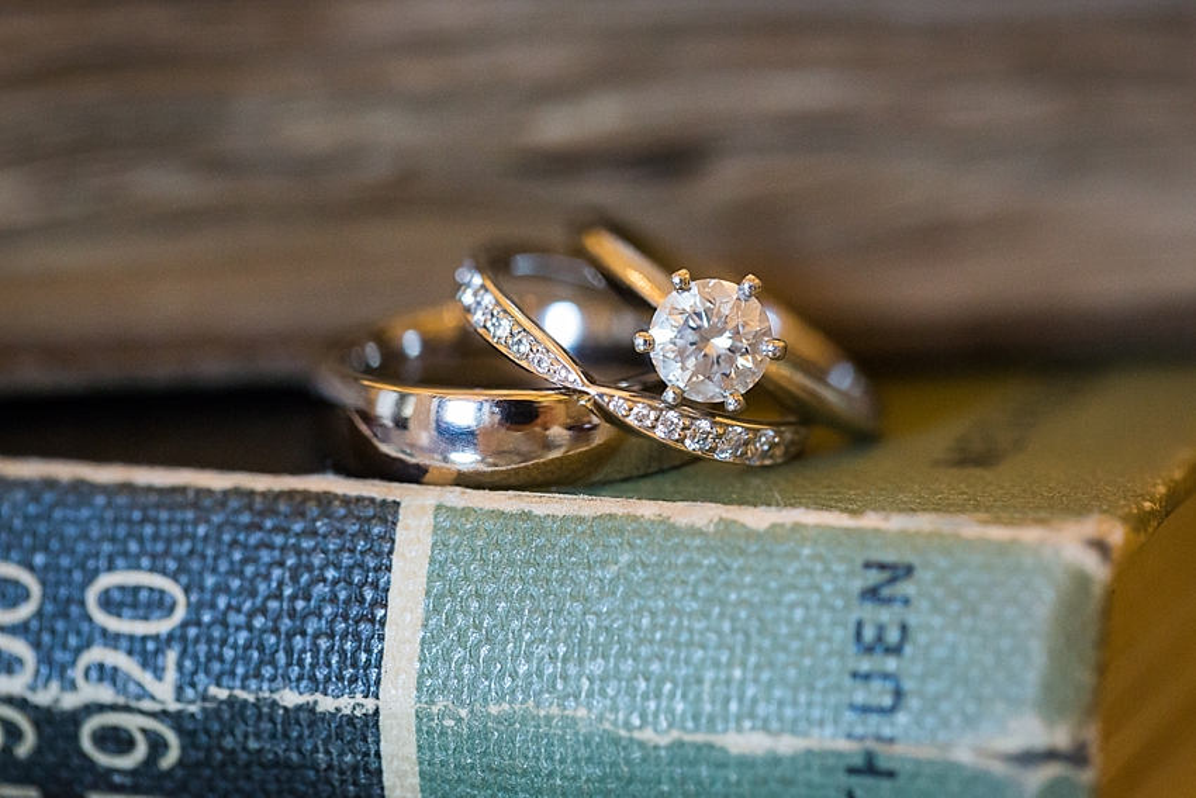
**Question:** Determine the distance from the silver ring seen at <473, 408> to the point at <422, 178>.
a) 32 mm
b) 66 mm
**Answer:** a) 32 mm

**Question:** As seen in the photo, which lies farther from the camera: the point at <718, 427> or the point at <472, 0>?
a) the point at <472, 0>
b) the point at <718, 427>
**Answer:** a) the point at <472, 0>

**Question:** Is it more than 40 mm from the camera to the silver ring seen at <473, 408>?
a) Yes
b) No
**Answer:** a) Yes

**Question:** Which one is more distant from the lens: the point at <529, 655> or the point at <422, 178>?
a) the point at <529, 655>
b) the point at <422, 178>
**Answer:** b) the point at <422, 178>

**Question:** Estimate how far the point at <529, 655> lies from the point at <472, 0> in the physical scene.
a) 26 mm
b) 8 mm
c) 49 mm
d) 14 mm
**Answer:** c) 49 mm

